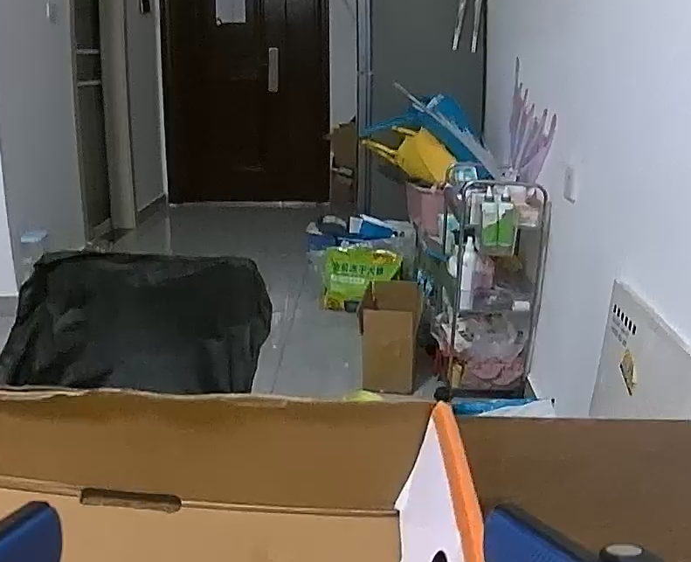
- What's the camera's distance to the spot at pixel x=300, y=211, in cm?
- Roughly 448.7 cm from the viewpoint.
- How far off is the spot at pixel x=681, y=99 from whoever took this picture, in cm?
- Close to 101.1 cm.
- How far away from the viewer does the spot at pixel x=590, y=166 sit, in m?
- 1.494 m from the camera.
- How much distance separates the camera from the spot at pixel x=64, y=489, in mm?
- The spot at pixel x=64, y=489 sits about 329 mm away.
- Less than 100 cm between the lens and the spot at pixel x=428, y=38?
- no
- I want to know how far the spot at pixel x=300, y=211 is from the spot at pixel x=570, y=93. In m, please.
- Approximately 2.997 m.
